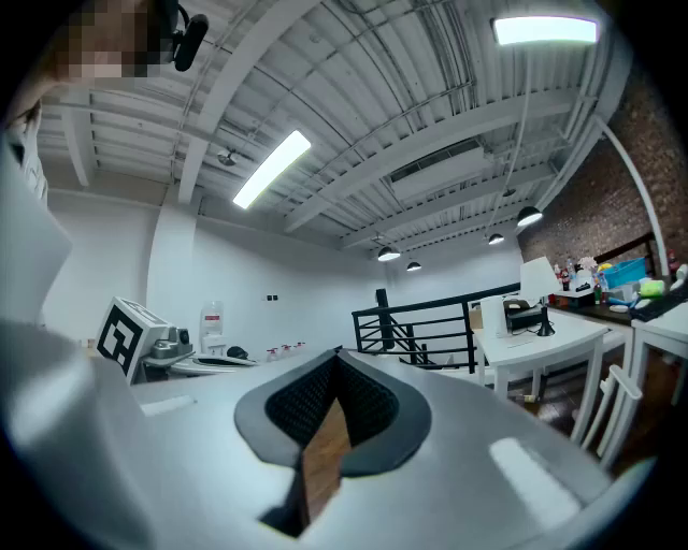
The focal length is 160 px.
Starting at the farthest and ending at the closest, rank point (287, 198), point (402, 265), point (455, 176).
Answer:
point (402, 265)
point (287, 198)
point (455, 176)

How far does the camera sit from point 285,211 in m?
2.974

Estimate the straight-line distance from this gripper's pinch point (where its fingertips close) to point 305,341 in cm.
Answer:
337.7

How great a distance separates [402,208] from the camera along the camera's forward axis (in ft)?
11.256

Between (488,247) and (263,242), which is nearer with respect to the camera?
(263,242)

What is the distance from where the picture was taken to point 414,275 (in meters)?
6.272

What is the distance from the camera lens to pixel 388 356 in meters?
2.606

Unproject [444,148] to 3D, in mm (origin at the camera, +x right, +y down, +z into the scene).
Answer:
(1442, -1698, 1674)

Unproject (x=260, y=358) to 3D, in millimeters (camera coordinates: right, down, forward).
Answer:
(-1312, 1438, 2346)

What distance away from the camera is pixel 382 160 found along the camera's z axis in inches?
72.86

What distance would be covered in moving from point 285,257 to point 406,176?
100.54 inches

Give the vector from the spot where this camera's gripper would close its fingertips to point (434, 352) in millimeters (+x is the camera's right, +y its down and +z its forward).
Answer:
(1107, 887, 1494)

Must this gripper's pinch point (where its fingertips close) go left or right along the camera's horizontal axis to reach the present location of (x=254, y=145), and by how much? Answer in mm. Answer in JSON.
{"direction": "left", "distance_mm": 1036}

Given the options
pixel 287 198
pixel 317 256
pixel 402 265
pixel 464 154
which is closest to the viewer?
pixel 464 154

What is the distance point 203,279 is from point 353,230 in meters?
3.521

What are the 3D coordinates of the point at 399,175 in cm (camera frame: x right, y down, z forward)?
(88.0, -142.4, 210.4)

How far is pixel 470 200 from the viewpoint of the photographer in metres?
2.594

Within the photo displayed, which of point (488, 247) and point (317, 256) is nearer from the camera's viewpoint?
point (317, 256)

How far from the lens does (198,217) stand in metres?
1.924

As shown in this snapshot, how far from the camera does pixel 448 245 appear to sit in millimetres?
5528

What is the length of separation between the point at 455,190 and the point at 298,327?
430.1 cm

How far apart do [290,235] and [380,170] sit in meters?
2.194

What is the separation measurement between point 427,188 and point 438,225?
109.16 inches

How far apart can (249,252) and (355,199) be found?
2.160 meters

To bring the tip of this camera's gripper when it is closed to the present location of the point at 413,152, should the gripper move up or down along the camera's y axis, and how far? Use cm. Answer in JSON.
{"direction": "up", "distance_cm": 150.1}

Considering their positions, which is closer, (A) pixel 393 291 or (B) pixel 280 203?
(B) pixel 280 203

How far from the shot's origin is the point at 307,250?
3635mm
